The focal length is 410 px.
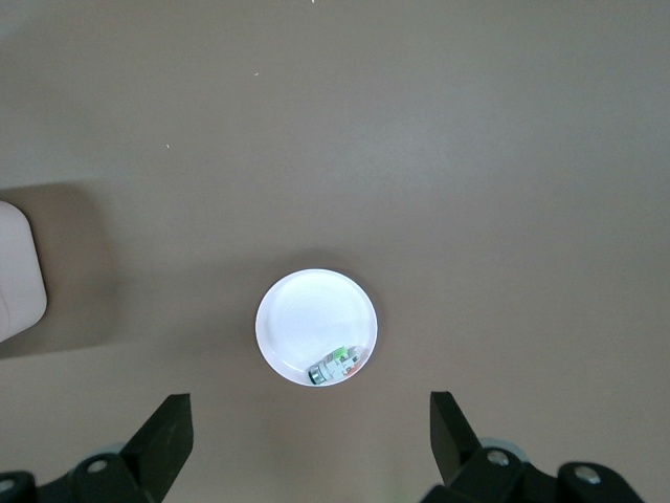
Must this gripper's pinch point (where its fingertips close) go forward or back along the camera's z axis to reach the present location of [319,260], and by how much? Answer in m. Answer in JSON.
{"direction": "forward", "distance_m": 0.452}

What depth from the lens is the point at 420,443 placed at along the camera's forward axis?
2.150 ft

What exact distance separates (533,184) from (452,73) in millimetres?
201

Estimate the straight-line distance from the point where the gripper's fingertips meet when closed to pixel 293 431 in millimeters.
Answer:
543

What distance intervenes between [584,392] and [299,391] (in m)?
0.455

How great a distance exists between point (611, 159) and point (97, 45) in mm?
765

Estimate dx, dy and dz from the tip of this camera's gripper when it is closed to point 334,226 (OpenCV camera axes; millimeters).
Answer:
(6, -99, 445)

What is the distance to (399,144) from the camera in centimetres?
59.1

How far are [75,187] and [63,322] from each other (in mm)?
213

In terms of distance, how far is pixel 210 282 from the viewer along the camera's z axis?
2.036 feet

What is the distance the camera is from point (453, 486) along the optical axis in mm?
92

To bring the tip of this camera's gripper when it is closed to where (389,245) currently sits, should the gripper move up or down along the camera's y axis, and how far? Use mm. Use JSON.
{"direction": "up", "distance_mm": 71}

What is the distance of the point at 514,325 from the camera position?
2.058 ft

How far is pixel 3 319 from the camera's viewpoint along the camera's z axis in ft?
1.698

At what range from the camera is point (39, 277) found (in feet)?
1.979

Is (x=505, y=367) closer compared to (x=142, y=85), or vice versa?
(x=142, y=85)

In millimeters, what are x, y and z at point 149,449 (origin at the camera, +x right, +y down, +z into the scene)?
(-54, 56, 114)

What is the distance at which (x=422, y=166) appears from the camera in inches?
23.42

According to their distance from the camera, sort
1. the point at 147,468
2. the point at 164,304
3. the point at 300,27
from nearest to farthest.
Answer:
the point at 147,468
the point at 300,27
the point at 164,304

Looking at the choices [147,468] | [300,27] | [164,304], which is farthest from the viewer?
[164,304]

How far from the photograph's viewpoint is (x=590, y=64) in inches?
22.59

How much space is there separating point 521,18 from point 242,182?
0.462 metres

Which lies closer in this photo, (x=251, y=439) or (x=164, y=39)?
(x=164, y=39)

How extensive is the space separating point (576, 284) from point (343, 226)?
1.206 feet

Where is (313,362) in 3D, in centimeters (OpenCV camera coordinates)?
(-3.7, 17.0, 63.2)

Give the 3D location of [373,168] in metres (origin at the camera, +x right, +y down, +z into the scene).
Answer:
(0.053, -0.125, 0.596)

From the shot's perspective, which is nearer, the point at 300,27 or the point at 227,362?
the point at 300,27
